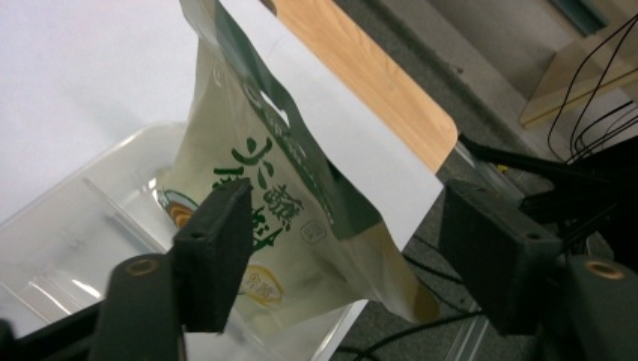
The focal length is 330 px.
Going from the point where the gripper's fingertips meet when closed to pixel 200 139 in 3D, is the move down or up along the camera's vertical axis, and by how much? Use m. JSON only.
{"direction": "up", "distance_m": 0.026}

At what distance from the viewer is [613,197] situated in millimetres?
884

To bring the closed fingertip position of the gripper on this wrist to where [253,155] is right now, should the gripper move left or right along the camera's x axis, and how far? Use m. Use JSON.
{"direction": "left", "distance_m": 0.037}

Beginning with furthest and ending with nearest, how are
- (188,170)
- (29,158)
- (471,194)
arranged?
1. (29,158)
2. (188,170)
3. (471,194)

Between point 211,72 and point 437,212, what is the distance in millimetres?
1062

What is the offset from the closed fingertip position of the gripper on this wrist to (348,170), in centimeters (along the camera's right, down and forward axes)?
(1.7, -1.5, 16.8)

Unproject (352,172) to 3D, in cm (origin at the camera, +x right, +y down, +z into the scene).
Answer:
(3.0, -0.7, 28.1)

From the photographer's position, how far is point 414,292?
83mm

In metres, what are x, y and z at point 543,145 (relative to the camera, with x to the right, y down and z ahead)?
(0.913, -0.141, 1.312)

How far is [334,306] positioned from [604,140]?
1.546m

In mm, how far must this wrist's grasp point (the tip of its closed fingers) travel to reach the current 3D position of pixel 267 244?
62

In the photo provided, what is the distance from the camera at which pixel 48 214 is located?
0.176m

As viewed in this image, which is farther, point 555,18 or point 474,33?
point 474,33

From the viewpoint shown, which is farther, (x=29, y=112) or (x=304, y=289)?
(x=29, y=112)

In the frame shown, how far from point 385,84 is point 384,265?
293 millimetres

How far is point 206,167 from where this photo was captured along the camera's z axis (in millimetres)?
161

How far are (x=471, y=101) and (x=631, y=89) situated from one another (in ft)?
1.479

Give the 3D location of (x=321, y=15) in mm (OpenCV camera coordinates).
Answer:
(3, -175, 347)

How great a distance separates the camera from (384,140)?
30.3cm

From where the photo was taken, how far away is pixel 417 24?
128.1cm

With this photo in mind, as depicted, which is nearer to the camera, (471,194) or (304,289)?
(471,194)

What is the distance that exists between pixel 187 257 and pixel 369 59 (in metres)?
0.330

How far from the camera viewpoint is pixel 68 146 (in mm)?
214

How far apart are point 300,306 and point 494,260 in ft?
0.359

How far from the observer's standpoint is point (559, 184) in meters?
1.028

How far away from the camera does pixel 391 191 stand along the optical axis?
289mm

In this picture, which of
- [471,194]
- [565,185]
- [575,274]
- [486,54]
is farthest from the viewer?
[486,54]
